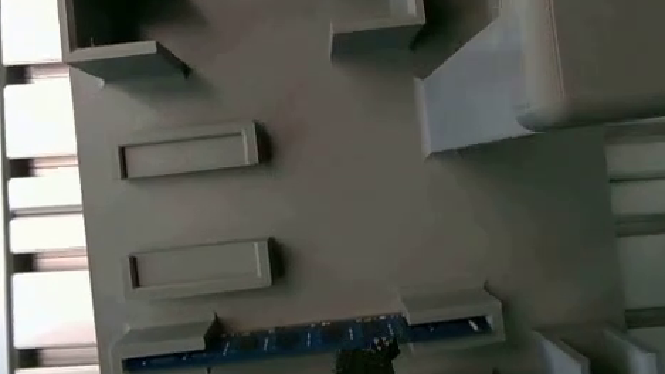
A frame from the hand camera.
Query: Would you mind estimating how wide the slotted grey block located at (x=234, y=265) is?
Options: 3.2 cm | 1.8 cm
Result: 1.8 cm
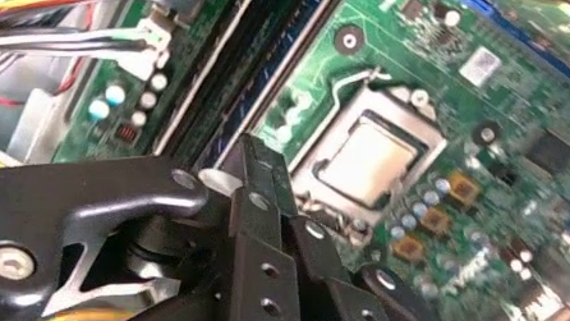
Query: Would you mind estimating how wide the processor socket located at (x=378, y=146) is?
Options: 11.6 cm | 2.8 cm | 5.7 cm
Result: 5.7 cm
